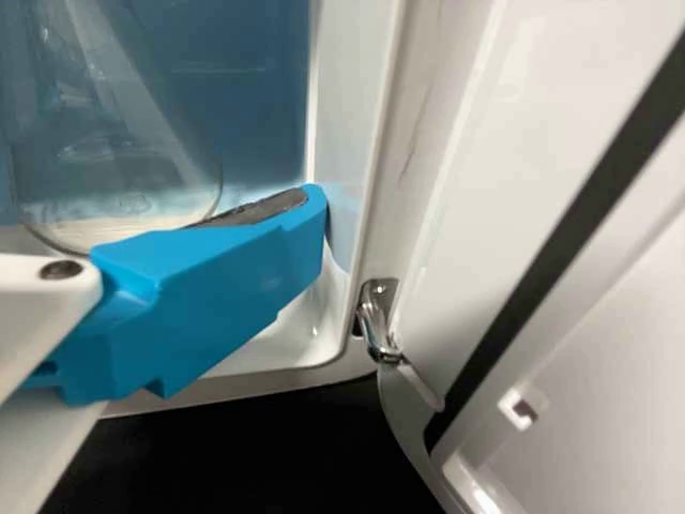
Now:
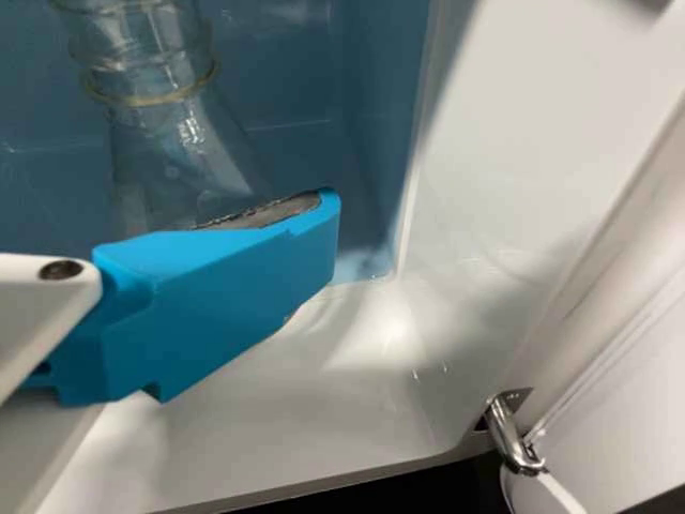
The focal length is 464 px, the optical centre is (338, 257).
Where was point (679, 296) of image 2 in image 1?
[474, 121]
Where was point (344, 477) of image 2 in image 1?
[225, 380]
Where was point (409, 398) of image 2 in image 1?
[300, 314]
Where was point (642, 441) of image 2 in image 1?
[463, 294]
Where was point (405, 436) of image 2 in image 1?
[290, 345]
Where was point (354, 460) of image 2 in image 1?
[237, 364]
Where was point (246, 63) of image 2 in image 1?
out of view
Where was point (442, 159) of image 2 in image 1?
[327, 56]
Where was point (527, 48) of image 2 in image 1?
out of view
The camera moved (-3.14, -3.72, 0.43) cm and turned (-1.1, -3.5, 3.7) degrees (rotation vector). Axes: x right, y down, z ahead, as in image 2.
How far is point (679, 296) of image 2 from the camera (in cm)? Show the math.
Match in image 1: (474, 121)
Lens distortion: small
Corrected for the turn = (474, 121) rotated by (1.1, 3.5, -3.7) degrees = (497, 99)
Shift in y = 99 - 296 = -197 px
Pixels from centre = 99 - 257 = -158 px
Depth = (focal length * move down - pixels from centre * move ahead) / shift = (464 * (-3.72) - (-158) * 0.43) / (-197) = (-1726.08 - (-67.94)) / (-197) = -1658.14 / (-197) = 8.4 cm
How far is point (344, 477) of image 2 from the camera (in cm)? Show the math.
Match in image 1: (225, 380)
Lens distortion: small
Corrected for the turn = (225, 380) rotated by (1.1, 3.5, -3.7) degrees = (263, 375)
Shift in y = 375 - 477 = -102 px
Pixels from centre = 375 - 257 = 118 px
Depth = (focal length * move down - pixels from centre * move ahead) / shift = (464 * (-3.72) - 118 * 0.43) / (-102) = (-1726.08 - 50.74) / (-102) = -1776.82 / (-102) = 17.4 cm
